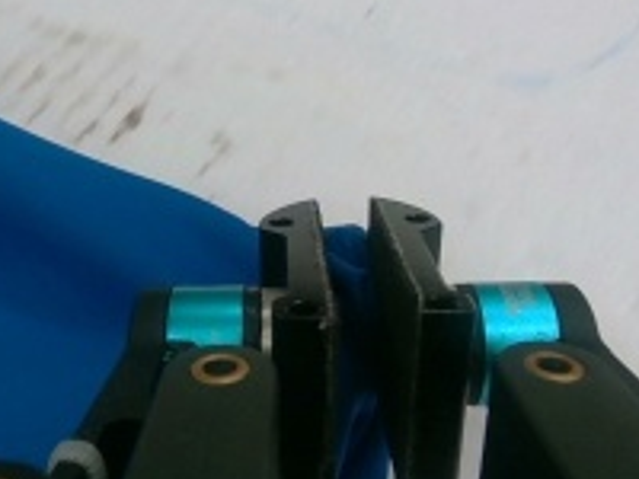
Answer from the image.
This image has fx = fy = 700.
Input: Quick check: how far is point (257,340) from point (116,4) (centimeters)? Just the number.
Output: 19.9
Input: I'd like to know which is nearer the camera: point (116,4) or point (416,304).
Output: point (416,304)
Input: Determine the distance from point (416,304) to point (311,365). Use centimeters. Just the number.
Output: 1.5
Input: What is the direct line distance between point (404,180) and point (343,33) (centimeters)? Just the number.
Output: 6.4
Input: What's the distance from my viewpoint to point (257,340) (centimeters)? Just the number.
Output: 8.6
Input: Can you tell me which is farther away, point (404,180) or point (311,365)?
Output: point (404,180)
Input: Can you tell how far point (343,33) is from the camera (centimeters)? Just the number.
Output: 22.5
